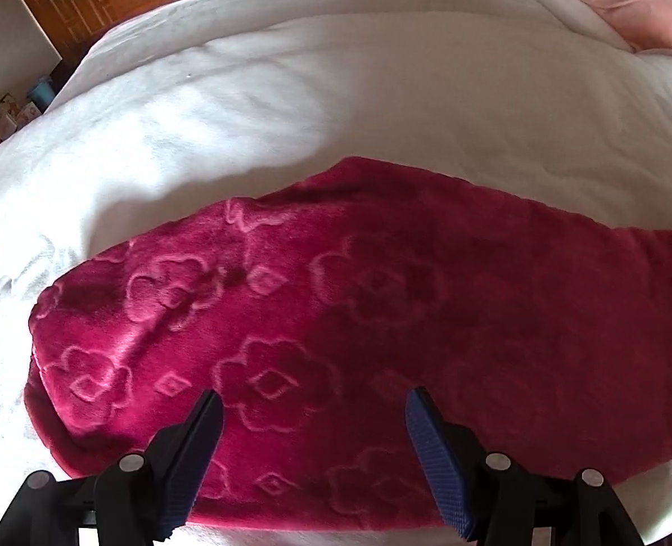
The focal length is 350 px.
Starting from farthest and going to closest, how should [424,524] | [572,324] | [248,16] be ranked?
[248,16] → [572,324] → [424,524]

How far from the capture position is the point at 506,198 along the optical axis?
0.808 ft

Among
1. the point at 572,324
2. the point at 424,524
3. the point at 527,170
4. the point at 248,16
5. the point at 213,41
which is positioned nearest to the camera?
the point at 424,524

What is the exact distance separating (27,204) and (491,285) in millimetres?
583

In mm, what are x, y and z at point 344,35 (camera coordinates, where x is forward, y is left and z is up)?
(379, -17, 319)

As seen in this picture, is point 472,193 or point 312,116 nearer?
point 472,193

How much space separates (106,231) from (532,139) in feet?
1.548

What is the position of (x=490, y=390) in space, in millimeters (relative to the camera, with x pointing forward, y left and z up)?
(205, -105, -77)

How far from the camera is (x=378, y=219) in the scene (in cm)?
23.9

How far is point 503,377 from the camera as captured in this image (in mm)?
208

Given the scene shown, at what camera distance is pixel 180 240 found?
0.250m

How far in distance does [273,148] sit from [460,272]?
20.8 centimetres

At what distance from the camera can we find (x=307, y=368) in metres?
0.214

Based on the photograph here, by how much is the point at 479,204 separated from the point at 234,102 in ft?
0.922

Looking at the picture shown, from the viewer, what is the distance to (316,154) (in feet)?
1.011

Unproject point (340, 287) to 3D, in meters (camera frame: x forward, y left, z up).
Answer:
(0.227, -0.003, -0.010)

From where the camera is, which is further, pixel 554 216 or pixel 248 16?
pixel 248 16

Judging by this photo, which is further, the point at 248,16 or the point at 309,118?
the point at 248,16

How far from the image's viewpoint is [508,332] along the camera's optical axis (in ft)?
0.728

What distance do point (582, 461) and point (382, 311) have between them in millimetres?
199

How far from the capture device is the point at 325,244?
235 millimetres

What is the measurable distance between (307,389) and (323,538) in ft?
0.387

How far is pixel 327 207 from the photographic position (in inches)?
9.55
